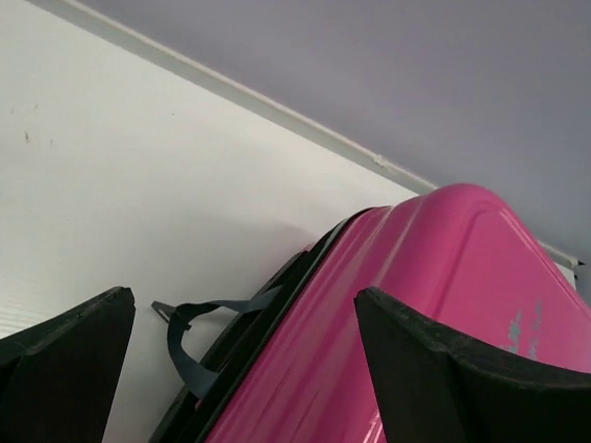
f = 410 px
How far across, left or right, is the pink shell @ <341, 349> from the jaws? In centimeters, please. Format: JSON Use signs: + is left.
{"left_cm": -4.7}
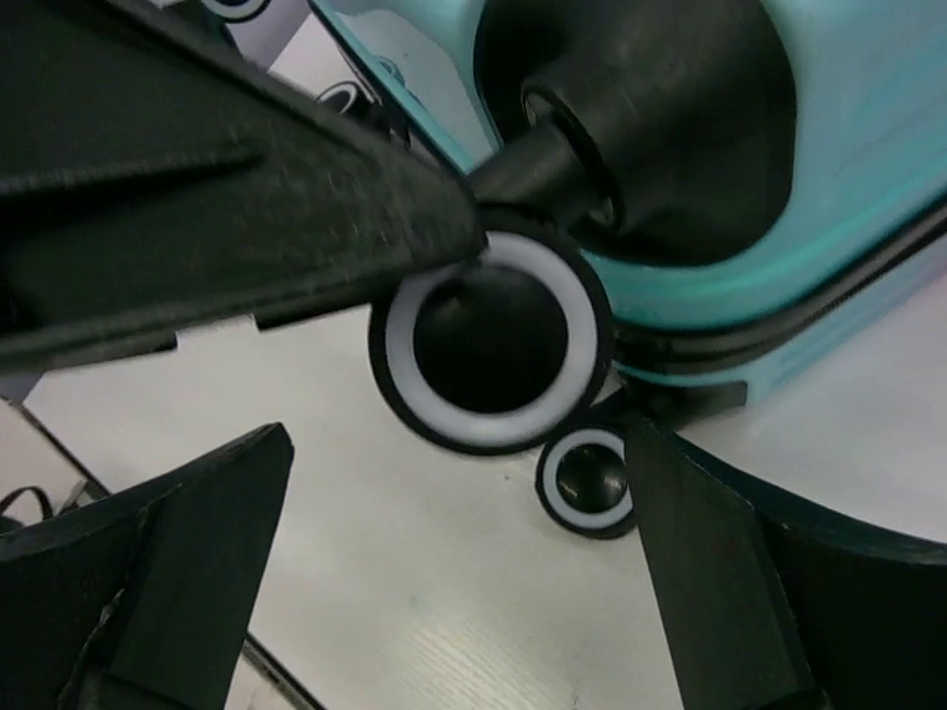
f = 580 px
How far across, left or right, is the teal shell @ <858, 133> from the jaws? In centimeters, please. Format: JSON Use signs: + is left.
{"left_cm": -10.2}
